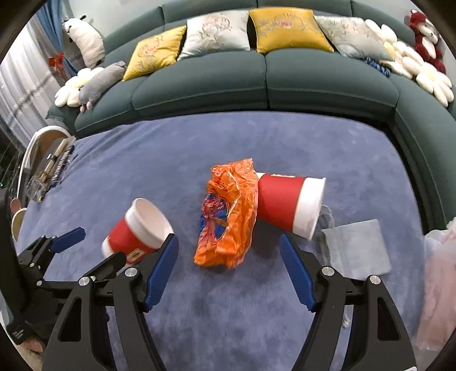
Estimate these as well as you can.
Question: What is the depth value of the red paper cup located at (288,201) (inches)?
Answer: 6.4 in

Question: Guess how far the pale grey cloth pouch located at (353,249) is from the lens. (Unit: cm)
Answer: 16.8 cm

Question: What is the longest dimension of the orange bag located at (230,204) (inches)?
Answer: 4.8 in

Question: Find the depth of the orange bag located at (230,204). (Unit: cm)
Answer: 17.8 cm

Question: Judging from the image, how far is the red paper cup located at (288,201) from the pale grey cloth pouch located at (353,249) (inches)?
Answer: 4.4 in

